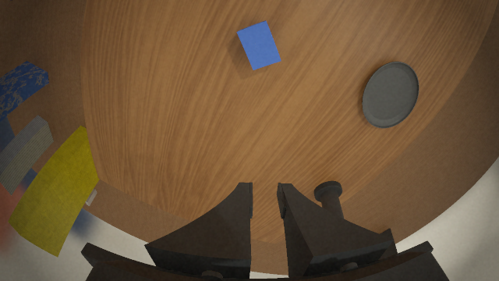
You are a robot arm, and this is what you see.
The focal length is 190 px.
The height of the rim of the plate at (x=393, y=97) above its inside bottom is 1.1 centimetres.
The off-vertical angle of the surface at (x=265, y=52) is 90°.
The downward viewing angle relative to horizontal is 51°.
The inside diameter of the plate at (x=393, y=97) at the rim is 15.8 centimetres.
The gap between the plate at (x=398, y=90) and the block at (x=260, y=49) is 18.2 centimetres.
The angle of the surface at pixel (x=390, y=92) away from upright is 90°.
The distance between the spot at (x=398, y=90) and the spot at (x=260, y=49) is 31.6 centimetres.
